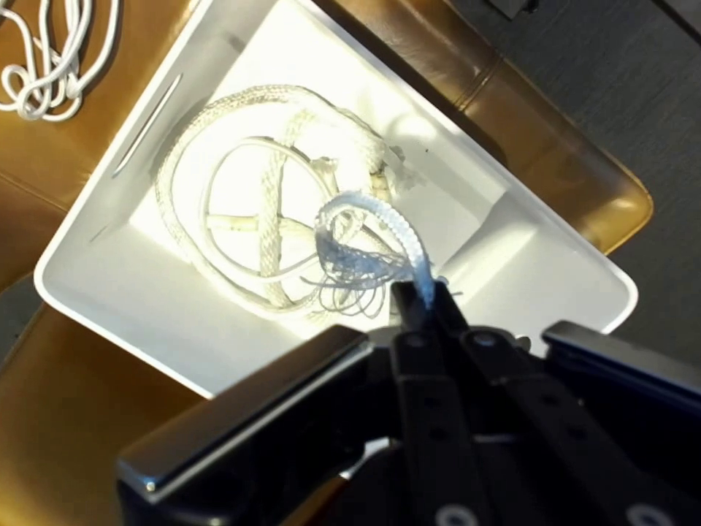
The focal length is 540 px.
Question: Compared with the spot at pixel (285, 369), is the spot at pixel (260, 323) closer to the camera? Format: JSON
Answer: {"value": false}

Question: Compared with the spot at pixel (174, 307), is the spot at pixel (615, 318) closer to the camera? Format: JSON
Answer: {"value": true}

Question: Compared with the spot at pixel (50, 400), is the spot at pixel (180, 151) closer to the camera? Format: JSON
Answer: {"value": false}

Question: What is the distance between the camera and the spot at pixel (88, 248) in cm? Format: JSON
Answer: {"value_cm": 46.8}

